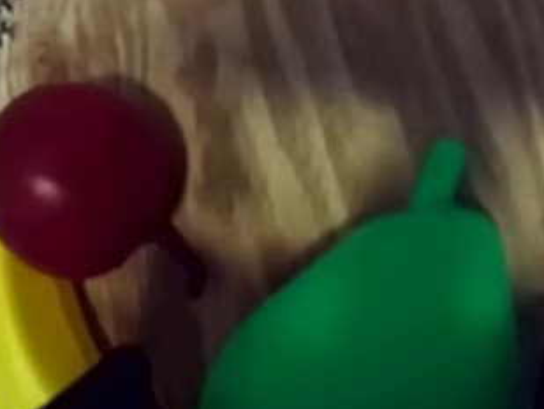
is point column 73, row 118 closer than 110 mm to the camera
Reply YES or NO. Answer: NO
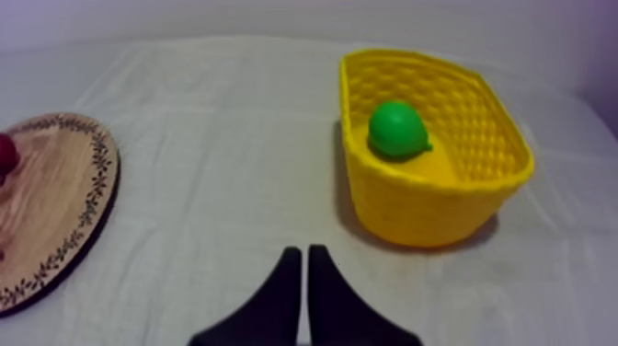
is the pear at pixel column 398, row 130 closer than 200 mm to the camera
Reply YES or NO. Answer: NO
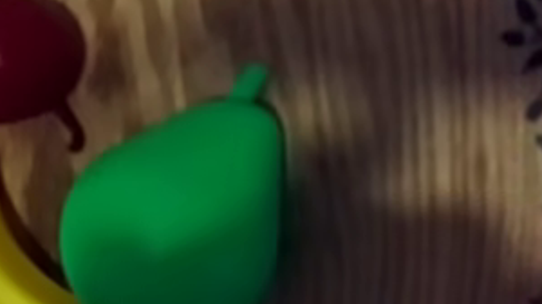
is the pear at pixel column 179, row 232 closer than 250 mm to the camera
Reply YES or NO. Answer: YES
